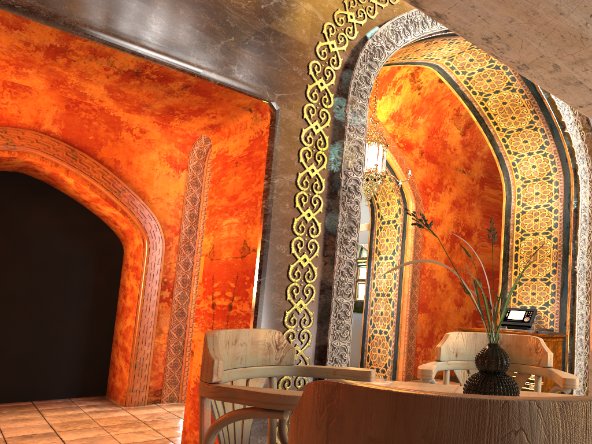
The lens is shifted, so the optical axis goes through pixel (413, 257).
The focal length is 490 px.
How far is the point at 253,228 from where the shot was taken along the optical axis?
3596 mm

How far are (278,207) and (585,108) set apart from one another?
7.06ft

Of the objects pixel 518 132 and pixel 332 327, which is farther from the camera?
pixel 518 132

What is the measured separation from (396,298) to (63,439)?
5397 millimetres

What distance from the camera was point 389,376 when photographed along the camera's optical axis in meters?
8.79

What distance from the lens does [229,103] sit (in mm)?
3613

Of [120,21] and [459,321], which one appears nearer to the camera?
[120,21]

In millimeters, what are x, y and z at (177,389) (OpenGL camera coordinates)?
(-2890, -1629, -6048)

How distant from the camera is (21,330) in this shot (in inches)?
224

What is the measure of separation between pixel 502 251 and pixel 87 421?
5433mm

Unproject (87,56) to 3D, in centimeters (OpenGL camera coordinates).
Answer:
(-202, 122, -300)

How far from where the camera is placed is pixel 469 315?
32.7ft

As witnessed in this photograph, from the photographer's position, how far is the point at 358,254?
10.7 metres

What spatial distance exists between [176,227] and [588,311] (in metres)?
5.55

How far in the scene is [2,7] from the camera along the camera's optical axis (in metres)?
2.53

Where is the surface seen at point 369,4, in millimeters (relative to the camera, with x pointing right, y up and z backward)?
(-428, 2169, -4222)

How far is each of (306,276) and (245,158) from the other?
1062 mm

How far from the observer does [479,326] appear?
402 inches

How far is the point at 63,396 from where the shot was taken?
5937 millimetres

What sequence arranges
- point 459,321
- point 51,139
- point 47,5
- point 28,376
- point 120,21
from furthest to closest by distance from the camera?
point 459,321
point 28,376
point 51,139
point 120,21
point 47,5

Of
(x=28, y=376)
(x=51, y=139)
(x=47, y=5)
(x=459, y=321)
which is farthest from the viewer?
(x=459, y=321)

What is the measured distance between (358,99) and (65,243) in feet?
14.5

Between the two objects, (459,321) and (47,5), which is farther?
(459,321)
